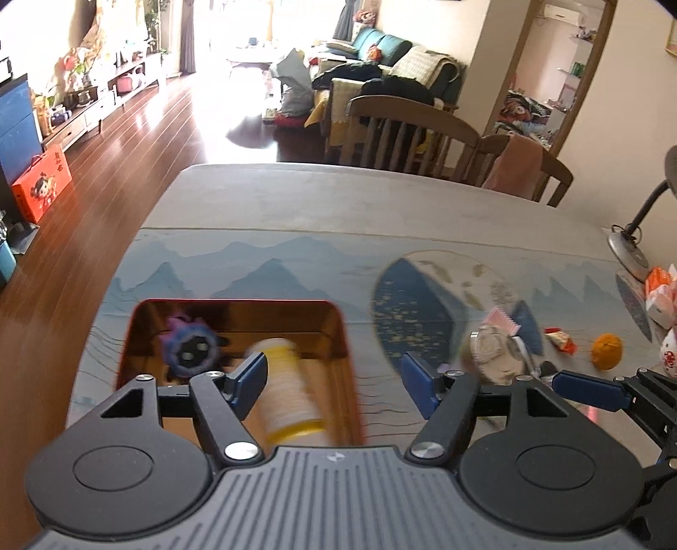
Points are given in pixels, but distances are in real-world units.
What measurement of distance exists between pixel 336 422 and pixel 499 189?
1037 mm

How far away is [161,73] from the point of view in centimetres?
290.4

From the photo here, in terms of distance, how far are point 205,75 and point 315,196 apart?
172.79 inches

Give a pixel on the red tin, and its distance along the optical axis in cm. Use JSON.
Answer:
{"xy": [237, 334], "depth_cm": 29.0}

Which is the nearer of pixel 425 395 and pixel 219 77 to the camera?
pixel 425 395

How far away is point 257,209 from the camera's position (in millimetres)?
437

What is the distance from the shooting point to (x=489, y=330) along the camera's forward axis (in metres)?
0.320

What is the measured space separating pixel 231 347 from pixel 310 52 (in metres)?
3.887

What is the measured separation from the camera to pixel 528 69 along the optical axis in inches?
126.75

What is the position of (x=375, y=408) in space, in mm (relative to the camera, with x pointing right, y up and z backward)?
(37, -117, -277)

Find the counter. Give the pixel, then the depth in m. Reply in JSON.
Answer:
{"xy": [338, 203], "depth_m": 0.474}

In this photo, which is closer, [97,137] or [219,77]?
[97,137]

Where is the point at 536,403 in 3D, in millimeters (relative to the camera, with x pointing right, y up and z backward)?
(61, -37, -77)

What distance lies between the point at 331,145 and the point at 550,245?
5.312 feet

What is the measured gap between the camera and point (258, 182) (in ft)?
1.573

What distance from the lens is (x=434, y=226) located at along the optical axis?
18.87 inches

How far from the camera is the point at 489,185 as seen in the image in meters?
1.001

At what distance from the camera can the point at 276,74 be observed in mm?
1887

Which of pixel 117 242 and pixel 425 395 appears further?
pixel 117 242
